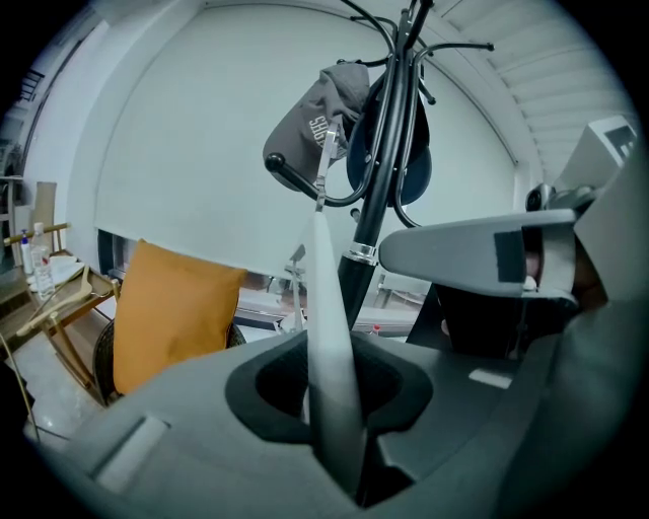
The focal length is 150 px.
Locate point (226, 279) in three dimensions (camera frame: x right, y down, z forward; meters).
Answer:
(-0.284, 0.063, 0.398)

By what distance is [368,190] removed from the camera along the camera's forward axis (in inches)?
7.32

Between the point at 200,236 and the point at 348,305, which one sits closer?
the point at 348,305

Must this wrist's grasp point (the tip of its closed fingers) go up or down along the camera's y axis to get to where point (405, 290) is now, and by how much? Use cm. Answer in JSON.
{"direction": "down", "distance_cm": 13.5}

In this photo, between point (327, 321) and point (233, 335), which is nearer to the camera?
point (327, 321)

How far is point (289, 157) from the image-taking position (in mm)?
218

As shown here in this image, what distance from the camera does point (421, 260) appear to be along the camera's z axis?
0.070m

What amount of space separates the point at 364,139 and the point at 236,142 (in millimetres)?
591

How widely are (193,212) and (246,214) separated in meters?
0.242

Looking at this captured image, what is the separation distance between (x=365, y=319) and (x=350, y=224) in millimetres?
769

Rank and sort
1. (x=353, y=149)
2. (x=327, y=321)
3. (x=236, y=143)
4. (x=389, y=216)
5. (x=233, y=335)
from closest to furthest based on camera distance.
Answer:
(x=327, y=321) < (x=353, y=149) < (x=233, y=335) < (x=236, y=143) < (x=389, y=216)

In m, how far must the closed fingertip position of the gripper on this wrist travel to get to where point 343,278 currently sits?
0.095

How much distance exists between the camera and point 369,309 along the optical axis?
4.119 feet

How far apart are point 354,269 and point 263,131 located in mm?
679

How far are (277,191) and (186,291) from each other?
0.468 metres

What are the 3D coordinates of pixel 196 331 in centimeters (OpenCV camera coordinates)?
(-33.8, 19.6, 30.9)

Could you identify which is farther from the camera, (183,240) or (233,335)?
(183,240)

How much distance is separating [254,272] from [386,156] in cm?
61.4

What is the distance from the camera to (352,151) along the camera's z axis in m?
0.182

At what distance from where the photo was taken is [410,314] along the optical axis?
128.0cm

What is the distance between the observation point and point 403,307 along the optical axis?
142.7 centimetres

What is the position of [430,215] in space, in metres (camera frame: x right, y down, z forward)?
(0.605, -0.242, 0.758)

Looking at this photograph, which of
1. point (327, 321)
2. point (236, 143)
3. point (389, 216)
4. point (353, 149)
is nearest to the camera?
point (327, 321)

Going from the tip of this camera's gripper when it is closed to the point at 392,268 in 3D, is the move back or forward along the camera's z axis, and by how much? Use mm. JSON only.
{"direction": "back", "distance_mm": 24}

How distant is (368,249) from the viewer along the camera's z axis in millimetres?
192

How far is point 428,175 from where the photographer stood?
19.3 centimetres

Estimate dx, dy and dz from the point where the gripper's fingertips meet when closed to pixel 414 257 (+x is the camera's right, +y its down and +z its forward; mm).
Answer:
(39, -53, -36)
